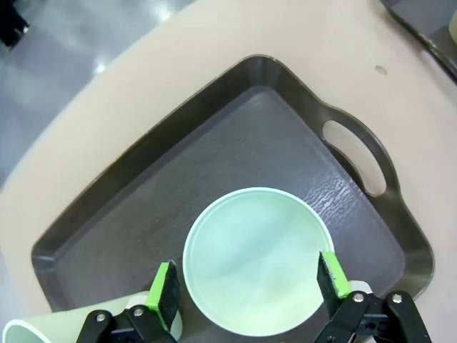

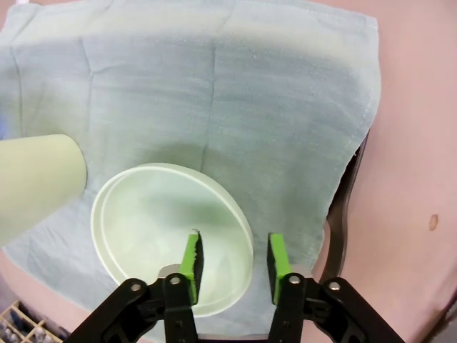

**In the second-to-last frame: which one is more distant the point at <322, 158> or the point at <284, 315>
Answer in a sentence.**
Comparing the point at <322, 158> with the point at <284, 315>, the object at greater depth is the point at <322, 158>.

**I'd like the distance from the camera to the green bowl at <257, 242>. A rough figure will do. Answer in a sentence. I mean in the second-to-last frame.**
By my estimate, the green bowl at <257, 242> is 22 centimetres from the camera.

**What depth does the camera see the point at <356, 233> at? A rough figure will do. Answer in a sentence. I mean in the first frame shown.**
The distance between the lens and the point at <356, 233> is 22 centimetres.

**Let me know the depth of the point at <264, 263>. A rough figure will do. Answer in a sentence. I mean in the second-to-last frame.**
Seen from the camera, the point at <264, 263> lies at a depth of 22 centimetres.

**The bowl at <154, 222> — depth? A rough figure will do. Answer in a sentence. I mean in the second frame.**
The distance between the lens and the bowl at <154, 222> is 17 centimetres.

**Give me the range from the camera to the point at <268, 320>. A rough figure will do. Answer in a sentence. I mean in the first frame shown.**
Seen from the camera, the point at <268, 320> lies at a depth of 18 centimetres.

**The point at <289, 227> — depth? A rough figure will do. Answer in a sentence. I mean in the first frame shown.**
The z-distance from the camera to the point at <289, 227> is 21 centimetres.

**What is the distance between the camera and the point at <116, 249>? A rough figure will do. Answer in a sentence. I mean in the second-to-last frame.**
The distance from the camera to the point at <116, 249> is 26 centimetres.

